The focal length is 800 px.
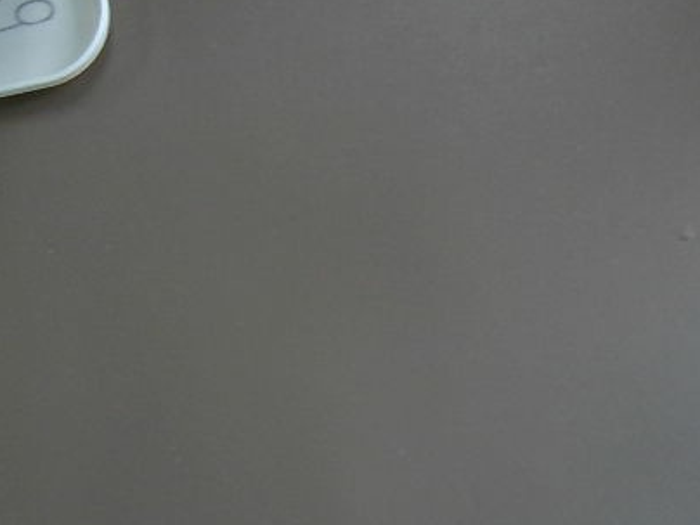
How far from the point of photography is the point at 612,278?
14.16 inches

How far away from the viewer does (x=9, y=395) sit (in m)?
0.375

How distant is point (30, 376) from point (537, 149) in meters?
0.258

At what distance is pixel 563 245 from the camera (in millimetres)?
364

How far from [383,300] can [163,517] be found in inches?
5.51

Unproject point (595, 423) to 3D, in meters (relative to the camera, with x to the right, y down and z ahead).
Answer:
(0.110, 0.072, 0.351)

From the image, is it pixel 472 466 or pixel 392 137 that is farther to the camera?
pixel 392 137

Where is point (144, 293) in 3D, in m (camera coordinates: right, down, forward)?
(-0.095, 0.015, 0.377)

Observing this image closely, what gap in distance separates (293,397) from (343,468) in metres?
0.039

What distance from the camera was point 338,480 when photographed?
357 mm

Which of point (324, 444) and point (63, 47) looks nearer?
point (324, 444)

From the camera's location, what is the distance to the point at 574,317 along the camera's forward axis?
359 mm

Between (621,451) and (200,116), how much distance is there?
0.813 ft

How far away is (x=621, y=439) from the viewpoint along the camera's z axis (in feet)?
1.145

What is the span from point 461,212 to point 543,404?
0.095 m

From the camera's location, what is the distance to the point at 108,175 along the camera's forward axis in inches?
15.21

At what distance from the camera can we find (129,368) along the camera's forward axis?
37.2 centimetres

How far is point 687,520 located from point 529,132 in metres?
0.188

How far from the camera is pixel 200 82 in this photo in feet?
1.277

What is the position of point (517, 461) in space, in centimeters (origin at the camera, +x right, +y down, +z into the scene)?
(7.5, 8.9, 35.1)

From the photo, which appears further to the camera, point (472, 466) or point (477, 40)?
point (477, 40)
